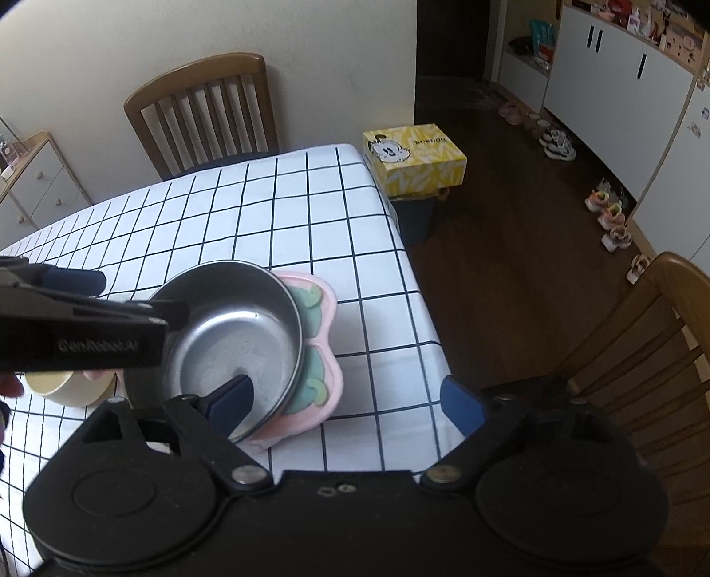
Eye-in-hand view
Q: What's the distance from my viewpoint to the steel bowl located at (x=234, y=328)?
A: 224 mm.
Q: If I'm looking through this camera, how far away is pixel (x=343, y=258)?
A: 300 mm.
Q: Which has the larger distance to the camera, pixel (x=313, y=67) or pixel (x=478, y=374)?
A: Pixel (x=478, y=374).
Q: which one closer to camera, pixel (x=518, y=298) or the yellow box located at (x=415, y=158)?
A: The yellow box located at (x=415, y=158).
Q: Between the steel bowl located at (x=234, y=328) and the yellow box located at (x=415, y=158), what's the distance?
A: 893 mm.
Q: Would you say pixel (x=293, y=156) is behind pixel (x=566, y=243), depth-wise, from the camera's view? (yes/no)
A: No.
